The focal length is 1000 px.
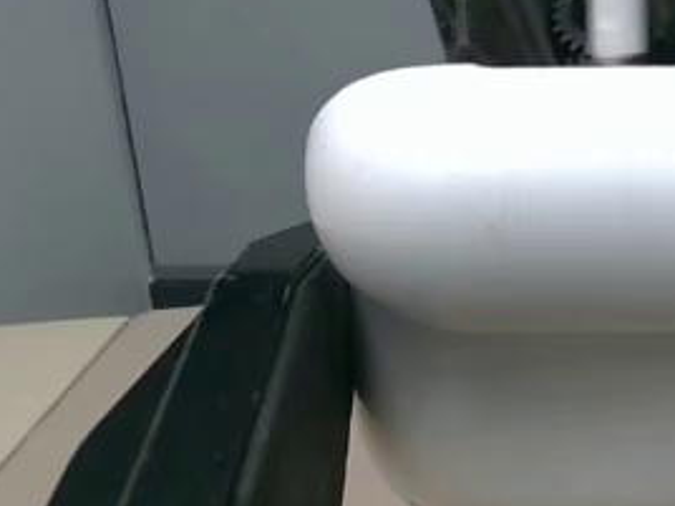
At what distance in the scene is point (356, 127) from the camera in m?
0.078

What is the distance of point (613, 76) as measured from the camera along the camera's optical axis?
7.7 centimetres

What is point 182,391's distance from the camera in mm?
72

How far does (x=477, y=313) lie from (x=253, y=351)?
1.7cm

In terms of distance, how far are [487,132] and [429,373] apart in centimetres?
2.5

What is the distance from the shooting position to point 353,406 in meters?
0.100

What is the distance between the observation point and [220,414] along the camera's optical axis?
0.069 metres

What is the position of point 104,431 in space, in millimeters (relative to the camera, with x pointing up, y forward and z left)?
(-12, 70, 15)

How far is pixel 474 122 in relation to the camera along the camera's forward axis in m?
0.075

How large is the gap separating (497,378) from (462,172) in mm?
23

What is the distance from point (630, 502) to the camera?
0.295ft

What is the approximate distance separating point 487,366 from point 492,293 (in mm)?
14

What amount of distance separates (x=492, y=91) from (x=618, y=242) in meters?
0.016

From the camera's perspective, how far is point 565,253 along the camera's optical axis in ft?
0.239

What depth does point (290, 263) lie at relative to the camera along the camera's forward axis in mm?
87

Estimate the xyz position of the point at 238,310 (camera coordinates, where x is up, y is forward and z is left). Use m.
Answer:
(-0.004, 0.081, 0.007)

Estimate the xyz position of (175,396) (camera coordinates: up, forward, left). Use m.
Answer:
(-0.010, 0.072, 0.011)
